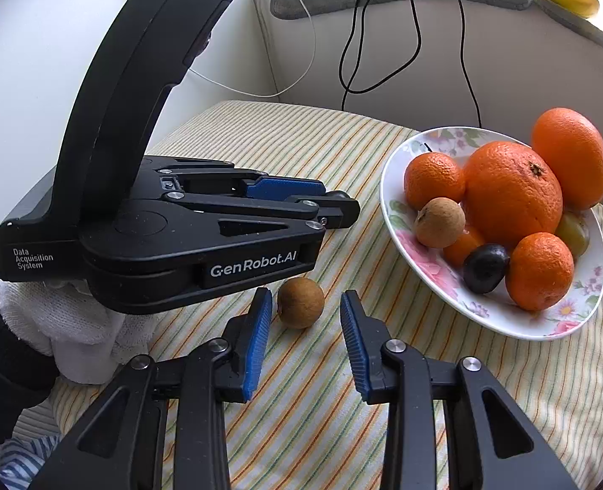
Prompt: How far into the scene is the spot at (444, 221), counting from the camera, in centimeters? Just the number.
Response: 11.1

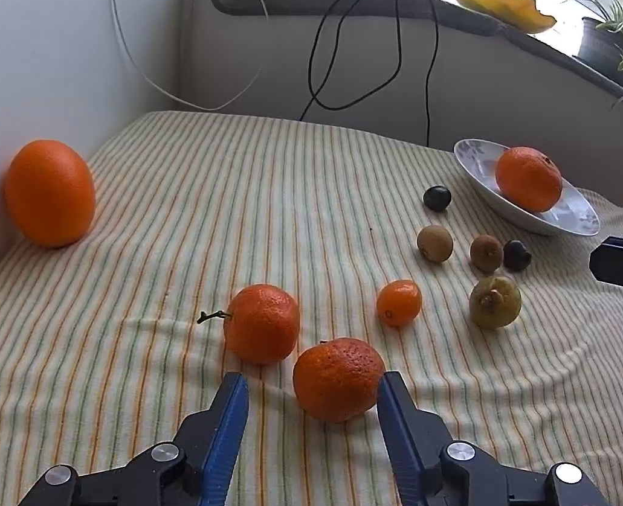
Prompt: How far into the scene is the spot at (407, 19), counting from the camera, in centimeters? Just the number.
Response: 44.7

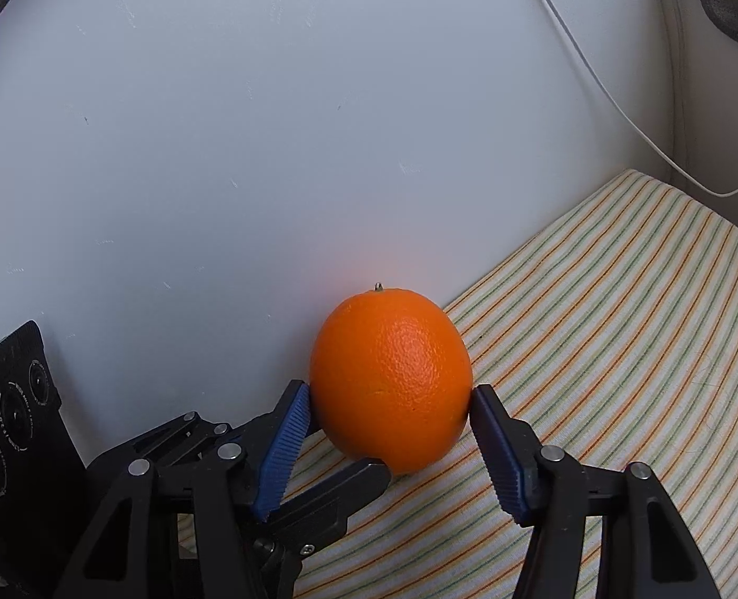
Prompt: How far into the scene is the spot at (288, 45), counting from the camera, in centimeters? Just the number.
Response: 7.6

